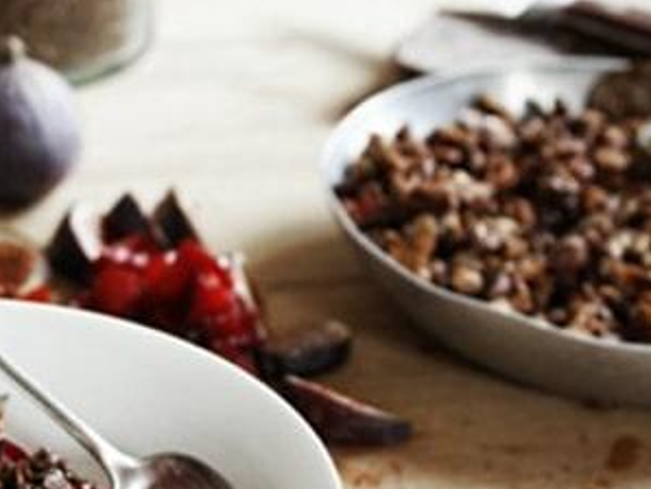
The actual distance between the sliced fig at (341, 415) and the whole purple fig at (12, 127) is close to 17.0 centimeters.
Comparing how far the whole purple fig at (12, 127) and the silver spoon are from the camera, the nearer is the silver spoon.
